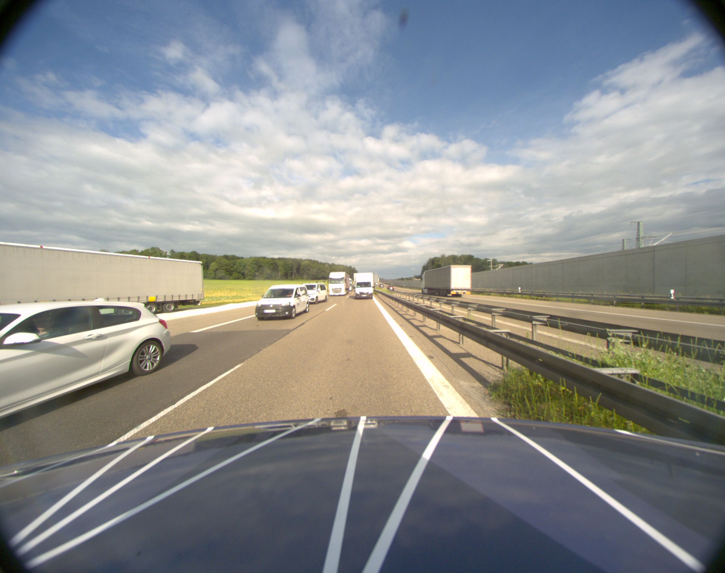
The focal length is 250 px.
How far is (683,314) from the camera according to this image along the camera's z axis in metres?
14.8

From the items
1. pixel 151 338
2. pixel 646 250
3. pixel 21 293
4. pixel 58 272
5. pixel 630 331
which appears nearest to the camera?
pixel 151 338

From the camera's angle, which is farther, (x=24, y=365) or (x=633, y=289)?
(x=633, y=289)

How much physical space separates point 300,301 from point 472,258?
22418mm

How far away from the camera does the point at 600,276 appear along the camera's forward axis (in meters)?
26.9

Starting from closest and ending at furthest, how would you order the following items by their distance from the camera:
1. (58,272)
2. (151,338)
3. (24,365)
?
(24,365)
(151,338)
(58,272)

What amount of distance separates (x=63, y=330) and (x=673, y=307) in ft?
90.1

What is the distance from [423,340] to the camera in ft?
24.5

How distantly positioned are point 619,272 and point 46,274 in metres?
42.8

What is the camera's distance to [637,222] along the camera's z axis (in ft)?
140

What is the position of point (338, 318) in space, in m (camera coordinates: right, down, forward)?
(-1.32, 1.51, 13.17)

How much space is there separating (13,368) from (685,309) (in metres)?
27.2

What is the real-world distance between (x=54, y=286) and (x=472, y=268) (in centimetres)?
3287

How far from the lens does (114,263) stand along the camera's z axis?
51.3 ft

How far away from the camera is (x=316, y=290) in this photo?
2351 cm

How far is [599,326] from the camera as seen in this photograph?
32.9ft

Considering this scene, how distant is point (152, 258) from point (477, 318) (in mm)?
20970

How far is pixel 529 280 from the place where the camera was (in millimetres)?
38096

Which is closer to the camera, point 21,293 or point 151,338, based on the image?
point 151,338

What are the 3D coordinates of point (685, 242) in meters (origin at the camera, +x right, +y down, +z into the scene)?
(24.88, -3.61, 19.69)

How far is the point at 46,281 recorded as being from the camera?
1284 cm

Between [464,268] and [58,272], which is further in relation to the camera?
[464,268]

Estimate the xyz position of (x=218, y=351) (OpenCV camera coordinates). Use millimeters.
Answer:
(-4014, 1710, 7008)
